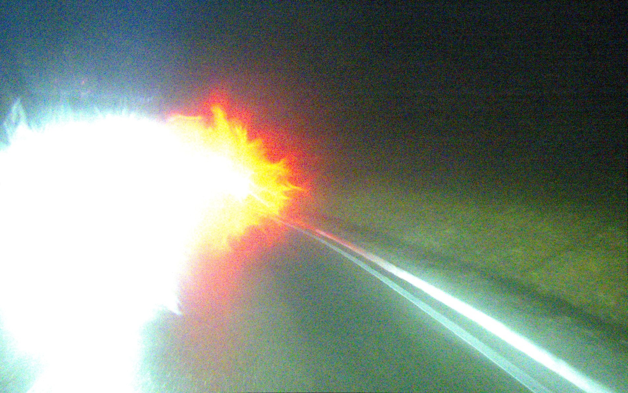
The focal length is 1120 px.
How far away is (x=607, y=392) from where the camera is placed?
7572 mm

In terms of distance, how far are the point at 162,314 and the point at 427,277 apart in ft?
14.4

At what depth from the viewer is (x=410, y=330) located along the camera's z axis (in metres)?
10.8

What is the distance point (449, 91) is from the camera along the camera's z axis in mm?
33901

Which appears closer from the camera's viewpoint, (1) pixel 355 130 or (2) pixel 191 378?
(2) pixel 191 378

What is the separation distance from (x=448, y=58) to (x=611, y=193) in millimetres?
19749

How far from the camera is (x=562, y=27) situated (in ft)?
76.6

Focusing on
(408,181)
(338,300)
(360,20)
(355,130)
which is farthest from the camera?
(355,130)

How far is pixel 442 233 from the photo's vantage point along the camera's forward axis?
70.5ft

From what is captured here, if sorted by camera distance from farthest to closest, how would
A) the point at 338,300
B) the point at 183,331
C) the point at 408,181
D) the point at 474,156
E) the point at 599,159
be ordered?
1. the point at 408,181
2. the point at 474,156
3. the point at 599,159
4. the point at 338,300
5. the point at 183,331

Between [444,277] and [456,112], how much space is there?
1966 centimetres

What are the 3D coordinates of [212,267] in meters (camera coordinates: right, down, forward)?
(-1.50, 1.12, 16.88)

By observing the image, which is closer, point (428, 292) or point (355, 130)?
point (428, 292)

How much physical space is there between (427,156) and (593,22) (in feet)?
40.0

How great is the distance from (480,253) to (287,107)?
176ft

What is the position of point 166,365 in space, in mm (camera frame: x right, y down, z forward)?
(-1149, 1357, 8865)

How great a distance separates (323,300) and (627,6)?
11235 mm

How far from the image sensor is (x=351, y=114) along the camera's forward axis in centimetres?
4918

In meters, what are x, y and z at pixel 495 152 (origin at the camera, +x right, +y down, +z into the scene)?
(4.39, -0.95, 26.82)

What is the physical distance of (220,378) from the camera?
336 inches

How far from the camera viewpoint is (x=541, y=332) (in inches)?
386

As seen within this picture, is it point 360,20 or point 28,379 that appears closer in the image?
point 28,379

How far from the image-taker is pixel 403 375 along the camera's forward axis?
876 cm
